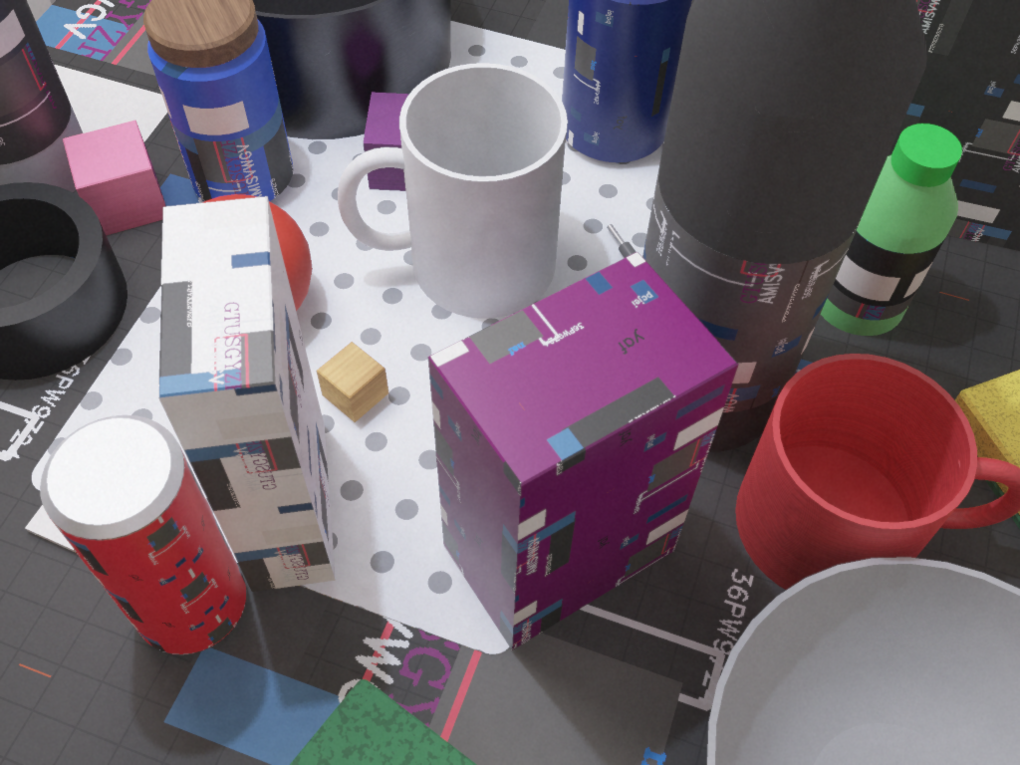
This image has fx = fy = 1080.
**Question:** What depth does the camera see the bottle near [897, 233] at?
**Answer:** 53.9 cm.

**Question:** Between the block near [116, 176] and the can near [145, 531], which is at greater depth?
**Answer:** The block.

**Question:** Give the depth of the box near [244, 389] relative to the camera.
**Answer:** 37.6 cm.

**Question:** From the camera, how far is pixel [196, 562]?
**Answer:** 44.1 cm.

**Question:** Camera-wise, pixel [886, 517] or pixel [190, 382], which is closer?
**Answer:** Pixel [190, 382].

**Question:** Quick one: depth of pixel [734, 221]?
**Answer:** 42.2 cm.

